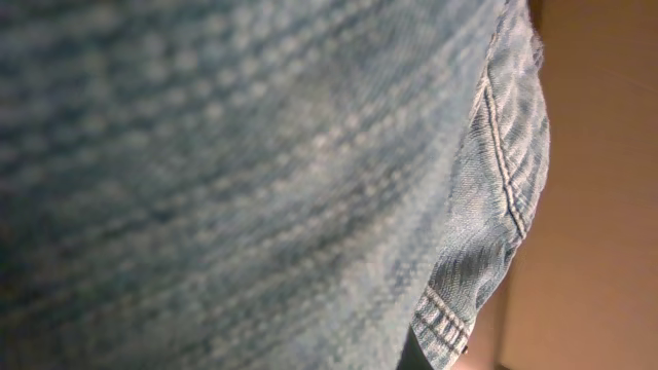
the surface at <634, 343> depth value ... 0.360 metres
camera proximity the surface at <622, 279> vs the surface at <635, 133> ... the surface at <635, 133>
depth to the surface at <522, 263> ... 0.412 metres
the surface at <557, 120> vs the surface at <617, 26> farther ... the surface at <557, 120>
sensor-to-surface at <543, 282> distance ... 0.405 metres
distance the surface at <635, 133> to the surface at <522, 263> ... 0.198 metres
